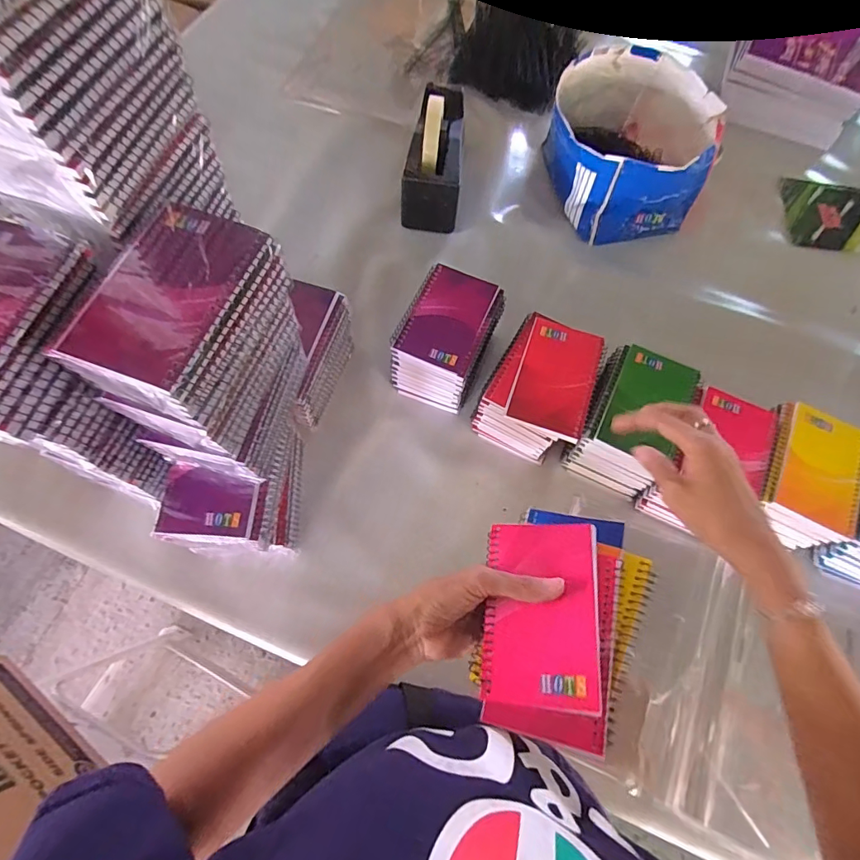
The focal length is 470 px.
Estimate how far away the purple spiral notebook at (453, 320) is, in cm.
55.0
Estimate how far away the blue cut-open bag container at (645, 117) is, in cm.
69.1
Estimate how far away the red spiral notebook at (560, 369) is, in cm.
52.1
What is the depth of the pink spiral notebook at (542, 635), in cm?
35.4
